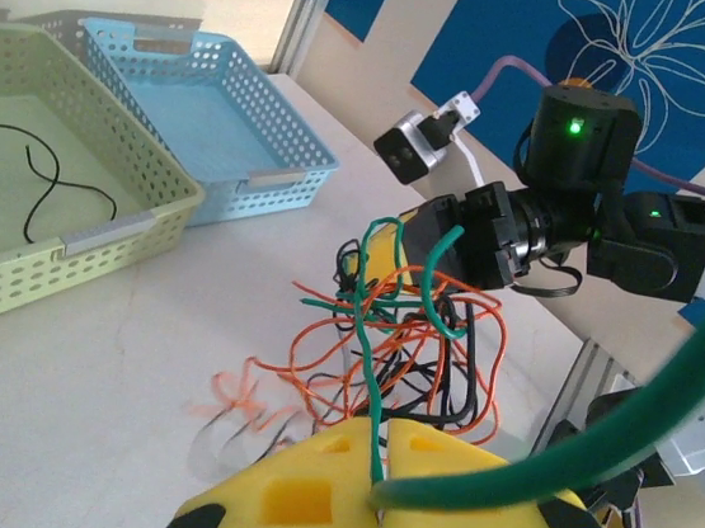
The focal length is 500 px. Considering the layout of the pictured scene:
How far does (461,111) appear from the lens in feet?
1.095

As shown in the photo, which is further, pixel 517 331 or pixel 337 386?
pixel 517 331

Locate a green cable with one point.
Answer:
(371, 383)

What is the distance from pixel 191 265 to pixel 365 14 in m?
0.548

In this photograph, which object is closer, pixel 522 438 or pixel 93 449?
pixel 93 449

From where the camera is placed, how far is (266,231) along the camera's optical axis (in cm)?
61.7

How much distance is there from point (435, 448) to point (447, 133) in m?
0.281

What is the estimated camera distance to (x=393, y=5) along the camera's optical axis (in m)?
0.796

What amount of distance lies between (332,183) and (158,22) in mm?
326

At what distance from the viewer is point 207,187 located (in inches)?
20.34

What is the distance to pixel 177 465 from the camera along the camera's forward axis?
395 mm

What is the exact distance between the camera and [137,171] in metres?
0.537

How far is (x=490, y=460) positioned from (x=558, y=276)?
77.0 centimetres

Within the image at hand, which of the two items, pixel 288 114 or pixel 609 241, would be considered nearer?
pixel 609 241

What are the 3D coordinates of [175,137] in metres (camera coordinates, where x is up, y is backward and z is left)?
(0.165, -0.658, 0.230)

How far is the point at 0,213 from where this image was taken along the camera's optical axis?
47.1 centimetres

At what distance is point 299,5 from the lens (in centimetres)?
86.6

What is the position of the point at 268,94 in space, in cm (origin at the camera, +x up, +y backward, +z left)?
(23.7, -70.1, 11.7)
